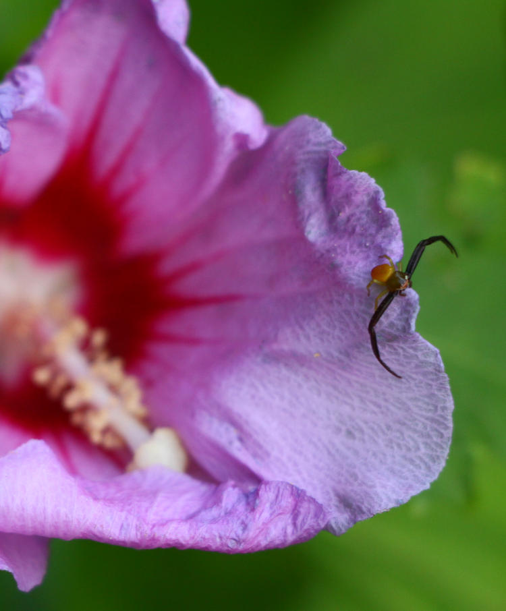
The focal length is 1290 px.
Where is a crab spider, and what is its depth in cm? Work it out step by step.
Location: (397, 285)
Edges: (372, 351), (433, 235)
Apparent size = sqrt((433 - 372)^2 + (351 - 235)^2) = 131 px
True size ≈ 1.3 cm
Distance = focal length * true size / apparent size = 1290 * 1.3 / 131 = 12.8 cm
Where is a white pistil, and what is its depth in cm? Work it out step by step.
Location: (104, 397)
Edges: (40, 326), (175, 470)
Apparent size = sqrt((175 - 40)^2 + (470 - 326)^2) = 197 px
True size ≈ 2.6 cm
Distance = focal length * true size / apparent size = 1290 * 2.6 / 197 = 17.0 cm
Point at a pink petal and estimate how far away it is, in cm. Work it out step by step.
Location: (300, 337)
Edges: (249, 155), (351, 522)
Apparent size = sqrt((351 - 249)^2 + (522 - 155)^2) = 381 px
True size ≈ 4.3 cm
Distance = focal length * true size / apparent size = 1290 * 4.3 / 381 = 14.6 cm
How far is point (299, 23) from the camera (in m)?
0.224
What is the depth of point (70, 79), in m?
0.157
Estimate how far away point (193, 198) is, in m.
0.159
